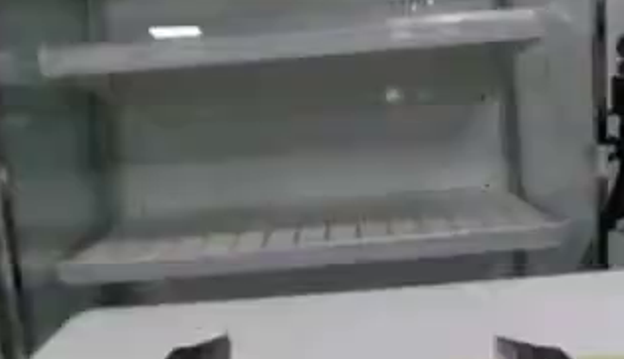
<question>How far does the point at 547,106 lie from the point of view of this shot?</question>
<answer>120.5 cm</answer>
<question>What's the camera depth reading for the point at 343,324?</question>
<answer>60.7 cm</answer>
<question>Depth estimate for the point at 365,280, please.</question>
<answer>147.1 cm</answer>
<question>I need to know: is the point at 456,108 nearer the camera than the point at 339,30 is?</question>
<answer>Nope</answer>
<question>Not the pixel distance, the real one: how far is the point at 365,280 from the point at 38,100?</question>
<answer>77.0 cm</answer>
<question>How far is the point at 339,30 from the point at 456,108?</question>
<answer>47.8 cm</answer>
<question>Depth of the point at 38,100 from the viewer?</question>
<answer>116.1 cm</answer>
